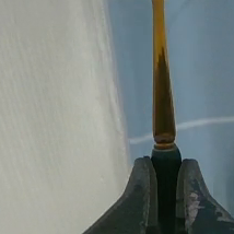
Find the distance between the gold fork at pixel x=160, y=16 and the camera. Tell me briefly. Looks like 13.8 cm.
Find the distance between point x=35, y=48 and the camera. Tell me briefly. Looks like 22.5 cm.
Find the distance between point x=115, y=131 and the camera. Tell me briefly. Looks like 23.5 cm.
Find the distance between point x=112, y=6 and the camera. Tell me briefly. Looks like 20.7 cm.
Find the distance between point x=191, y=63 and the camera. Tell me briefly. Looks like 20.9 cm.
